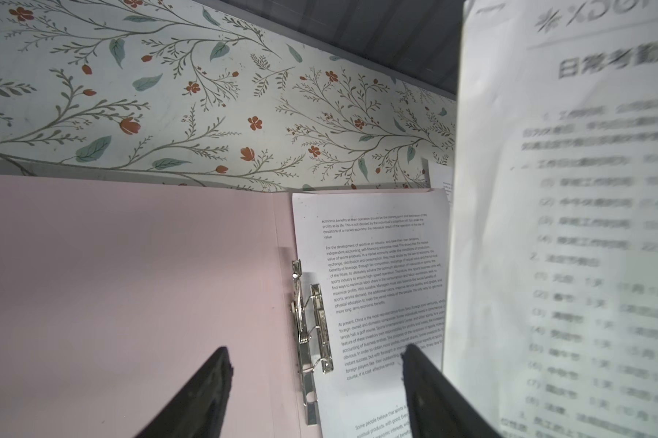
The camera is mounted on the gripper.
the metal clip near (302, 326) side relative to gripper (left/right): left
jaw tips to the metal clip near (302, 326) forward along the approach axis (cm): 10.1
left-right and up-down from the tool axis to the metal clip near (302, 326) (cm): left by 1.0; down by 9.7
